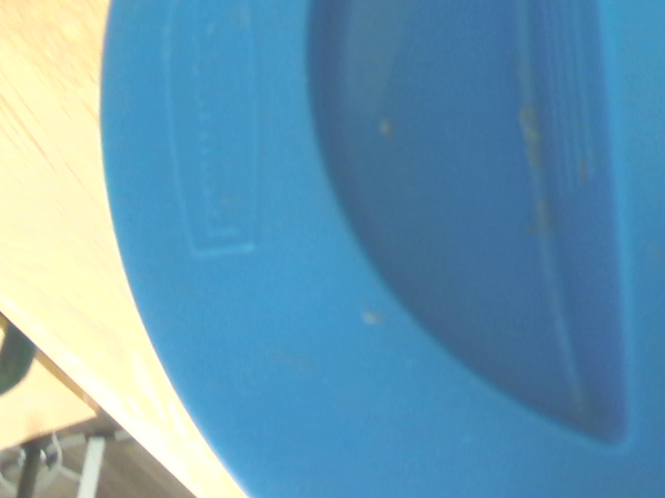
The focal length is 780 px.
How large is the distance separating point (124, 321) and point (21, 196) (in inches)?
4.30

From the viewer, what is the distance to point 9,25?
335mm

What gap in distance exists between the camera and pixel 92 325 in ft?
1.583

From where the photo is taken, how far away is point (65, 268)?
0.446m

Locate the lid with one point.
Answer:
(403, 239)

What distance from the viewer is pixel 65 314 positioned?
0.474 m

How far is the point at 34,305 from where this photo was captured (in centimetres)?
46.7

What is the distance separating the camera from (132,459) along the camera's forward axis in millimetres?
1866

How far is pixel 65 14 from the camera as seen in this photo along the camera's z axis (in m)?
0.332

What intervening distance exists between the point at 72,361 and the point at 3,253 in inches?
3.98

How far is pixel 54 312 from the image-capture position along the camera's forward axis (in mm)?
472

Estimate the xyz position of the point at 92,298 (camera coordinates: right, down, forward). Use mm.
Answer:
(-139, 29, 465)

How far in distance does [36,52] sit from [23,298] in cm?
17.1

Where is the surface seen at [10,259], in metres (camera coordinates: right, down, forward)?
(-0.175, 0.006, 0.438)
